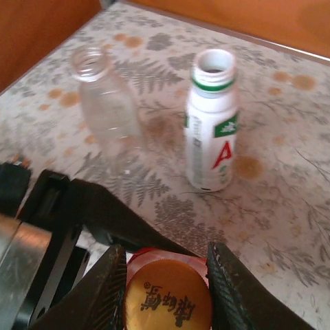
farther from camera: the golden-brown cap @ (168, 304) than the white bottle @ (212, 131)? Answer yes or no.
No.

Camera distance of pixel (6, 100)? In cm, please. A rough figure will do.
~54 centimeters.

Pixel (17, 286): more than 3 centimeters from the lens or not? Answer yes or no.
Yes.

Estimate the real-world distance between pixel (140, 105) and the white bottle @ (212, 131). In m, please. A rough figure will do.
~0.25 meters.

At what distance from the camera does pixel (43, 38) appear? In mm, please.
~644 millimeters.

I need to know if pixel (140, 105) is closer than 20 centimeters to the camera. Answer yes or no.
No.

